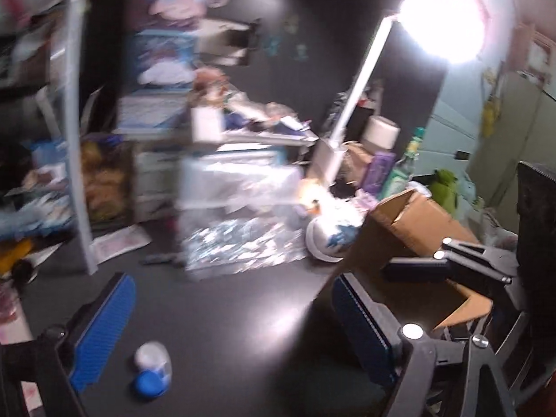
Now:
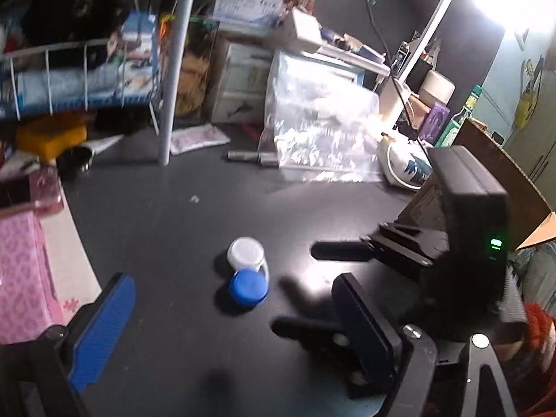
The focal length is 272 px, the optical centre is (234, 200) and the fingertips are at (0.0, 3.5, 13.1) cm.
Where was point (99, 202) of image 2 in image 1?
[43, 311]
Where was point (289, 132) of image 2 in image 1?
[198, 233]
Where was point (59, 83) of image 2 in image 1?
out of view
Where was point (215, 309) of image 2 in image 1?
[126, 399]
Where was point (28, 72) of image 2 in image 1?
out of view
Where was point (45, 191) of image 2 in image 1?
[1, 306]
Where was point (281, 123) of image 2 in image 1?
[189, 226]
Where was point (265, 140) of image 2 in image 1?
[177, 242]
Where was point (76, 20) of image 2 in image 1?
out of view
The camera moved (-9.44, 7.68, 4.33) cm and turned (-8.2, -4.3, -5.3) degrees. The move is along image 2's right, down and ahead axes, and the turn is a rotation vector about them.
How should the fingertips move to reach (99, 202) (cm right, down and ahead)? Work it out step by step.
Same point in image 1: (43, 311)
Lens distortion: too large to triangulate
Depth by eye ≈ 24.8 cm
Right of the camera ≈ -13.4 cm
Down from the camera ≈ 0.2 cm
From the fingertips = (right, down, depth) - fingertips = (-13.4, 0.2, 24.8) - (0.0, 3.5, 13.1) = (-13.4, -3.3, 11.7) cm
Would closing now pinch that exact spot? no
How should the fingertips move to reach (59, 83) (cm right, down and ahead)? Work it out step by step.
Same point in image 1: out of view, so can't triangulate
Depth by eye ≈ 20.1 cm
Right of the camera ≈ -16.5 cm
Down from the camera ≈ -11.0 cm
From the fingertips = (right, down, depth) - fingertips = (-16.5, -11.0, 20.1) - (0.0, 3.5, 13.1) = (-16.5, -14.5, 7.0) cm
Would closing now pinch that exact spot? no
